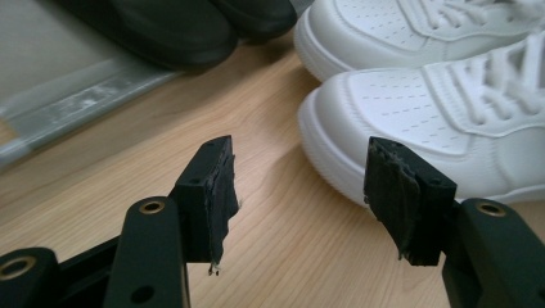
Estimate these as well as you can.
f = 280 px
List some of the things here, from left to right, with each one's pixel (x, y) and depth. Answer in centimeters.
black shoe: [169, 34], 22.2 cm
white sneaker: [332, 37], 21.6 cm
white sneaker: [480, 119], 16.6 cm

